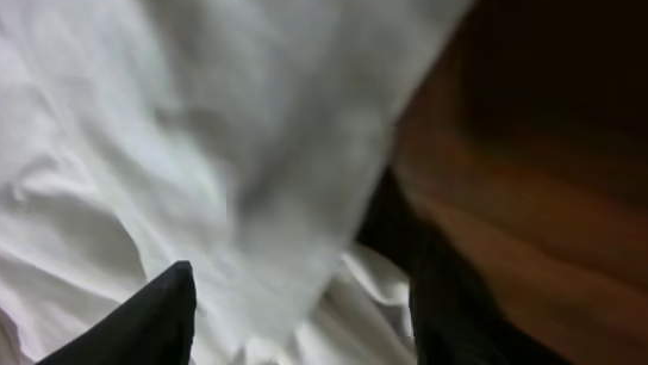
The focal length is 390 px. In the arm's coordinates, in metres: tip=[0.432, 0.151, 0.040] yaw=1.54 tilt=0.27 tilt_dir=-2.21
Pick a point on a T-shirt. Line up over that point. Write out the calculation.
T-shirt: pixel (159, 115)
Spot straight below the gripper: (324, 221)
Offset right in the image ~ -0.060 m
Offset up in the image ~ 0.033 m
Image right, in the arm's axes = (cos(yaw), sin(yaw)) = (cos(1.54), sin(1.54)) = (0.031, 1.000)
Image up, in the arm's axes = (-sin(yaw), cos(yaw)) = (-1.000, 0.031)
Move = offset right * image right + offset up * image up = -0.060 * (0.031, 1.000) + 0.033 * (-1.000, 0.031) = (-0.035, -0.059) m
Target = tip + move = (0.432, 0.151) + (-0.035, -0.059) = (0.397, 0.092) m
Length of the move = sqrt((-0.035)**2 + (-0.059)**2) = 0.069 m
Lined up before moving (within 0.02 m)? 0.069 >= 0.02, so no
